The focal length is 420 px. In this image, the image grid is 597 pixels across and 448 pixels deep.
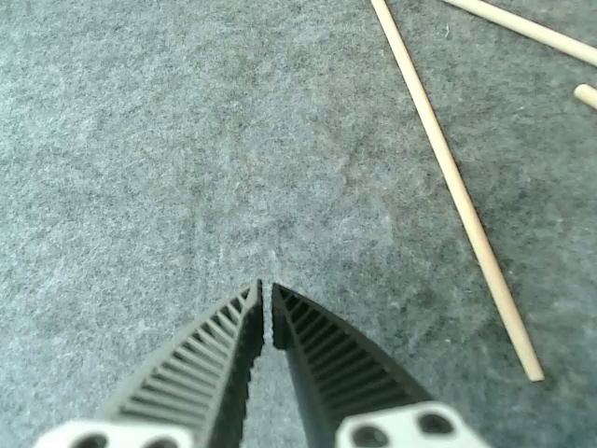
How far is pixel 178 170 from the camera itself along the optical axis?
0.19 metres

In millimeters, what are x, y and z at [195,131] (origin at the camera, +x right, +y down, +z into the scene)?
(-48, -45, 199)

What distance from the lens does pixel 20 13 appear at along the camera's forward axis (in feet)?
0.83

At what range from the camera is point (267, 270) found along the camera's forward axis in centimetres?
17.1

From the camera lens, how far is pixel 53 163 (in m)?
0.21

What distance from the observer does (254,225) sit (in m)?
0.18

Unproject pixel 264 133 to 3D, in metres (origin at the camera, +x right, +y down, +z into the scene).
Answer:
(-0.015, -0.042, 0.191)

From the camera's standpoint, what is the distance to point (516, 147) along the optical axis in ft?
0.55

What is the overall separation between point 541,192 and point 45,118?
23.6cm

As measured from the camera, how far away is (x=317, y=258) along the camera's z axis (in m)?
0.17

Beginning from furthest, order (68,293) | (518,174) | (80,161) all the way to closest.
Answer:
(80,161)
(68,293)
(518,174)

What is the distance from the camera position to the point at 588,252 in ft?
0.49

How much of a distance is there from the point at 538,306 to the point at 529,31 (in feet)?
0.38

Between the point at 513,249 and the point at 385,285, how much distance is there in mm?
48

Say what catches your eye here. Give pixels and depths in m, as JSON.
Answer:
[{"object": "bench", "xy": [141, 140], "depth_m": 0.204}]

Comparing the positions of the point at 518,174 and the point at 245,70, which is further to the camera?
the point at 245,70

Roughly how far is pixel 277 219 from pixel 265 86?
67mm

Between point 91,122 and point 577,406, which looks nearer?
point 577,406
